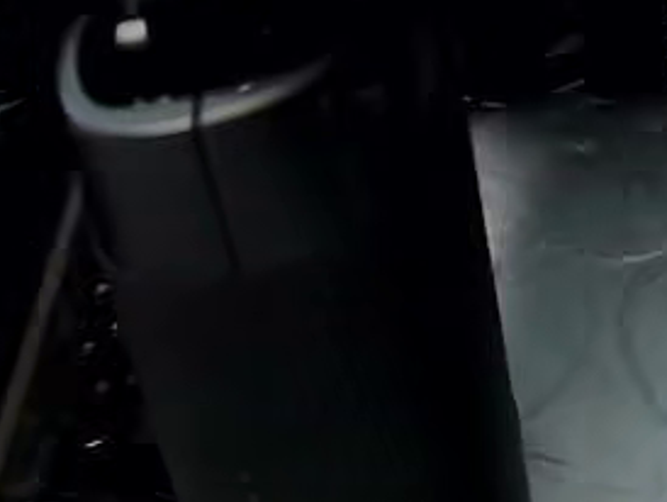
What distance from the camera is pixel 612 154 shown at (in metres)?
0.097

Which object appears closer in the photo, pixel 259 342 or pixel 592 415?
pixel 259 342

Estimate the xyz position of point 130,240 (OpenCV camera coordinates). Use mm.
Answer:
(-15, -1, 55)

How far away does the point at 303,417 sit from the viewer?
0.062m

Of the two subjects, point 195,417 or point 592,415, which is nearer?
point 195,417

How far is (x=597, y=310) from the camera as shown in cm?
9.1

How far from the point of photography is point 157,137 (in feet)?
0.170

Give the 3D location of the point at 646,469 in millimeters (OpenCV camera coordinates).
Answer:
(36, 25, 85)

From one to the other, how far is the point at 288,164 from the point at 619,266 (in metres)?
0.055

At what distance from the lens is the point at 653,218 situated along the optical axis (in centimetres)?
9.2

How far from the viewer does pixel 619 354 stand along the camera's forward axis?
3.50 inches

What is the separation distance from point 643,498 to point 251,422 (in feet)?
0.161

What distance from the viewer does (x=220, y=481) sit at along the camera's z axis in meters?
0.066

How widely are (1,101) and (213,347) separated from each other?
15.7 cm

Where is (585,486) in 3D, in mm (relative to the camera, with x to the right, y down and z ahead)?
(29, 27, 85)

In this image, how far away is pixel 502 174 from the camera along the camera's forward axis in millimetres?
100

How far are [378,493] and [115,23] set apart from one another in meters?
0.044

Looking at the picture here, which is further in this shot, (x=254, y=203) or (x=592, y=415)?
(x=592, y=415)

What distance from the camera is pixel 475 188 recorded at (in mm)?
62

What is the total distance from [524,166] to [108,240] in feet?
0.202
